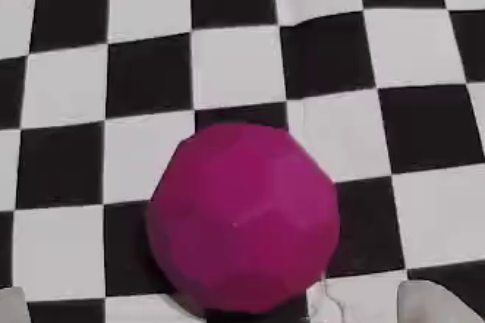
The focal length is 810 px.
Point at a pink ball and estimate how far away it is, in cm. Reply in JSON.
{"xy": [243, 215], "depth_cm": 12.7}
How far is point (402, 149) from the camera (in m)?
0.167
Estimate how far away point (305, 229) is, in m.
0.131
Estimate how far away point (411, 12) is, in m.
0.181
